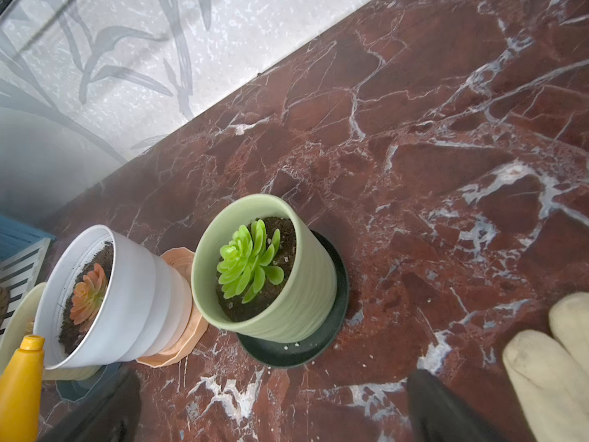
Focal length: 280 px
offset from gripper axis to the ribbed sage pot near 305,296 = right 2.3 centimetres / down 5.0 centimetres
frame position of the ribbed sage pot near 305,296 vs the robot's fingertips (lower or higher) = higher
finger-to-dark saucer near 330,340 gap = 15.3 centimetres
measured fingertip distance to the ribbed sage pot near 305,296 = 11.1 centimetres
